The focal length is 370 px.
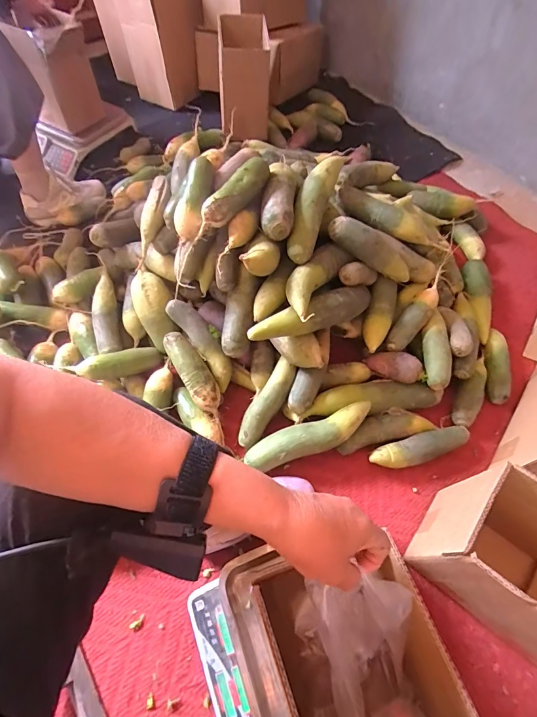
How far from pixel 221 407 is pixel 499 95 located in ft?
4.098

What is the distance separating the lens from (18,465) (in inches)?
9.74

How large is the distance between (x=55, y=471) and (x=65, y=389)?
0.181 ft

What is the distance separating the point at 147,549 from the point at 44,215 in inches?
44.26

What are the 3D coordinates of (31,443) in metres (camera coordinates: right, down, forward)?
(-0.152, 0.054, 0.240)

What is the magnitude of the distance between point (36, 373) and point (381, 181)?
1051mm

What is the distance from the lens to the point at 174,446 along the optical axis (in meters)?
0.266

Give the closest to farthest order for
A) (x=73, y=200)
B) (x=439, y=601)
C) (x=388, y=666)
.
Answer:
(x=388, y=666)
(x=439, y=601)
(x=73, y=200)

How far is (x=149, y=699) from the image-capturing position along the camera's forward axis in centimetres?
58.8

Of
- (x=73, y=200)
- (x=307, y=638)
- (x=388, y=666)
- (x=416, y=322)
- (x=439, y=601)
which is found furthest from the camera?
(x=73, y=200)

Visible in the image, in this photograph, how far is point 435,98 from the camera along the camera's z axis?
128.2 centimetres

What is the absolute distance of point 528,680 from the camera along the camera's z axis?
0.598 m

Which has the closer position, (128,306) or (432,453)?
(432,453)

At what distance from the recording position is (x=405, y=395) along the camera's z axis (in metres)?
0.774

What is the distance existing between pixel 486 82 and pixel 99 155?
1233 millimetres

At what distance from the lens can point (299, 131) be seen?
1331mm

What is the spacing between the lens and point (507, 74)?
109.3 cm

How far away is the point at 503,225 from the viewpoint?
3.770 feet

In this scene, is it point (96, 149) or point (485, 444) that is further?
point (96, 149)

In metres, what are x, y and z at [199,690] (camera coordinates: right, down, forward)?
(-0.109, 0.524, 0.591)

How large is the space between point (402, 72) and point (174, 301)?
1267mm

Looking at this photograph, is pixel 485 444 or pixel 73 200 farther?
pixel 73 200

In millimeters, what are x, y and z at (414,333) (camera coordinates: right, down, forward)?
(311, -54, 795)
